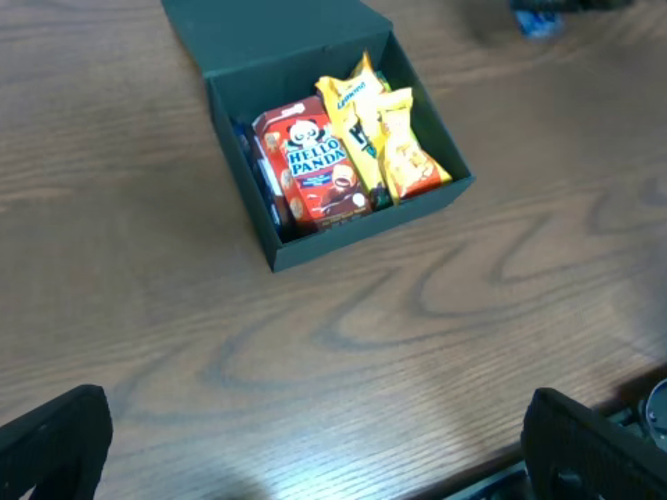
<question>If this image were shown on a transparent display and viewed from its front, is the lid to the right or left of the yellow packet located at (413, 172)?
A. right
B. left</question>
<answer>B</answer>
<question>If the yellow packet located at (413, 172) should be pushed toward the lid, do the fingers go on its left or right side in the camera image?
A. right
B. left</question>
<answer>A</answer>
